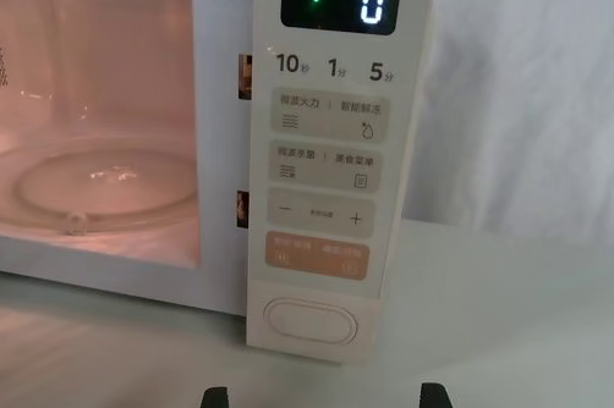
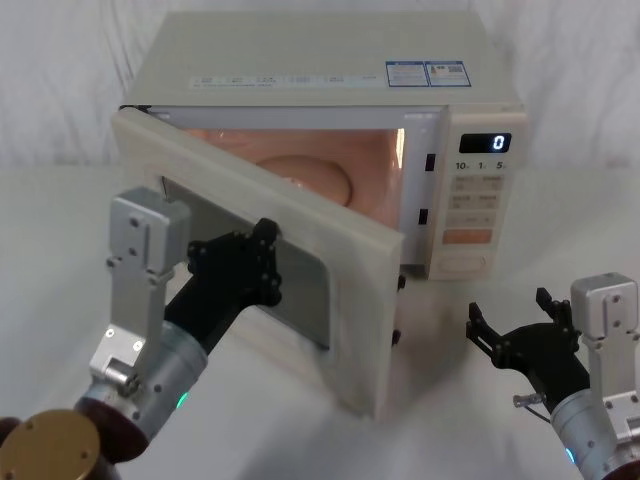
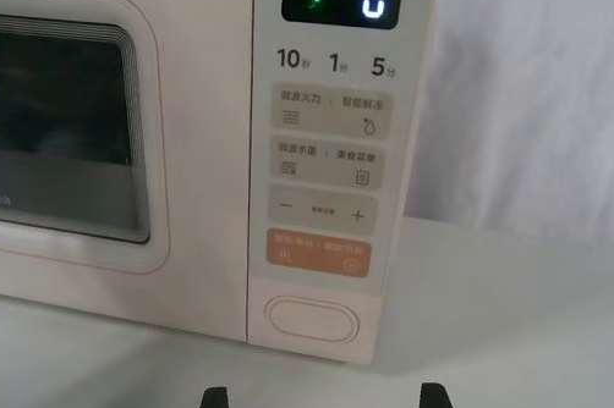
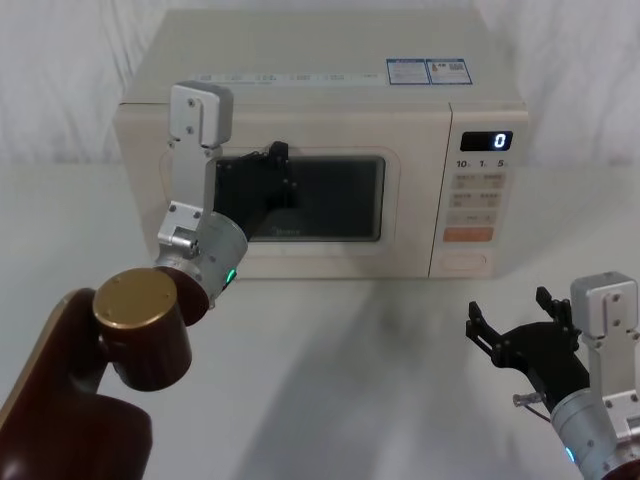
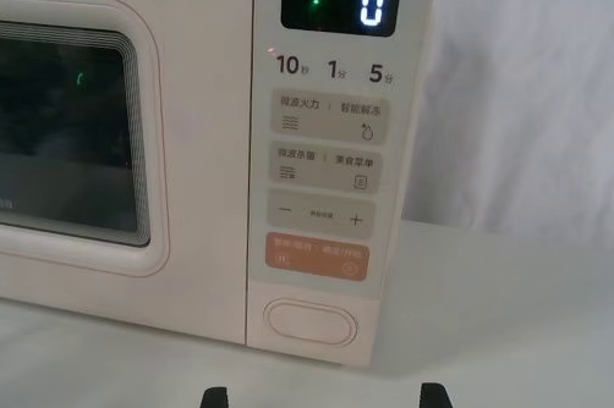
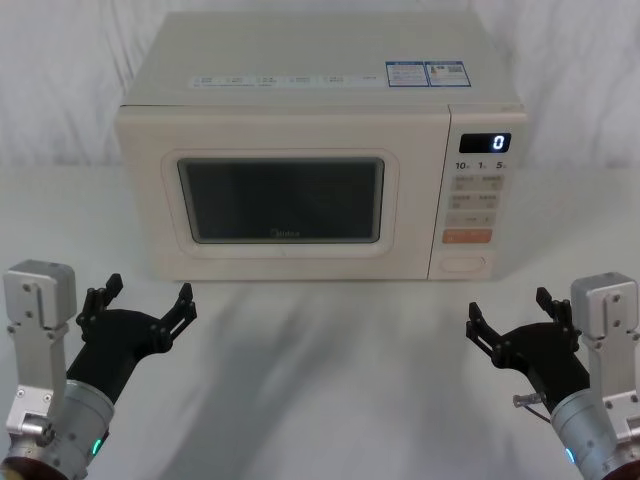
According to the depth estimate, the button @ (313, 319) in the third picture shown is 29.2 cm from the camera.
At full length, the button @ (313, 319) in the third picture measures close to 5.6 cm.
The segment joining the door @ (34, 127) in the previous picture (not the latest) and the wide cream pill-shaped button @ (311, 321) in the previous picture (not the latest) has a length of 19.9 cm.
